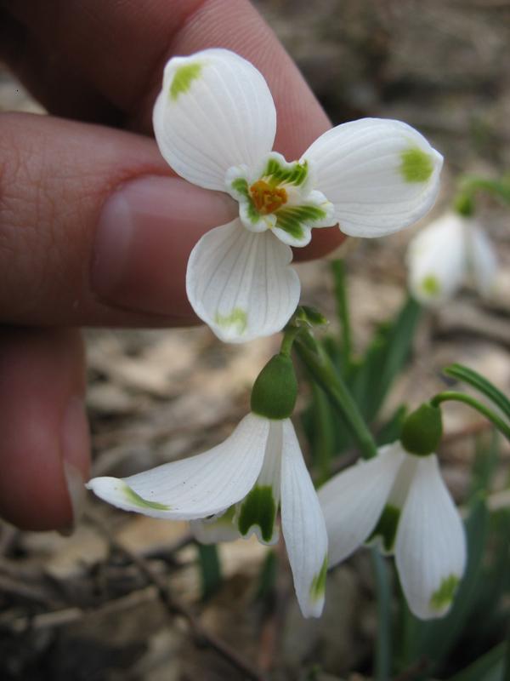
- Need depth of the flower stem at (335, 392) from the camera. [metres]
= 0.130
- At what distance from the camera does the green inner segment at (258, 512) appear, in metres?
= 0.119
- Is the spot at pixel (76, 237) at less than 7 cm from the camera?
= no
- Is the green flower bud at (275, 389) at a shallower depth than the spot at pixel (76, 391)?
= yes
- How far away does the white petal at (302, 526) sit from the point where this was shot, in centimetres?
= 11.3
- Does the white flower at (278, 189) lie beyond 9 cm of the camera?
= yes
